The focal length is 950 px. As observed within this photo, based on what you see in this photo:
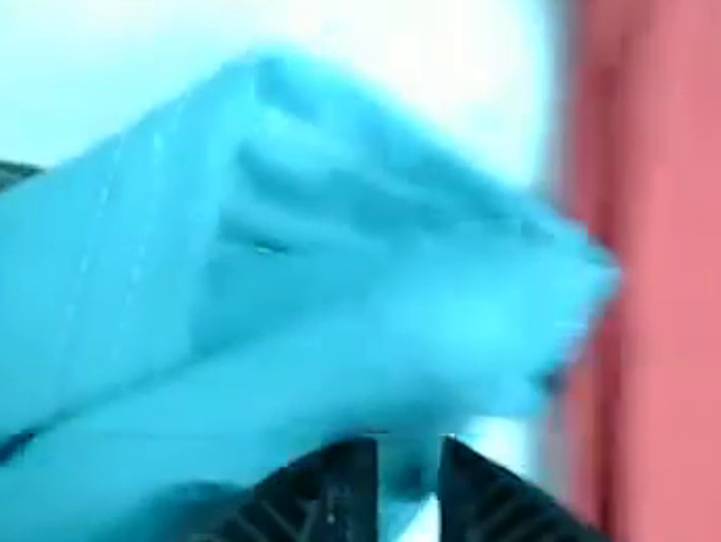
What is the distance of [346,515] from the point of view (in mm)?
117

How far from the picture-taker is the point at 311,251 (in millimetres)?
130

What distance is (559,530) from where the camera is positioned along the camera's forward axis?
0.342 feet

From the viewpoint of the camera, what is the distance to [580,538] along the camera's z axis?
0.103 m

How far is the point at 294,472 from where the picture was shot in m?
0.117
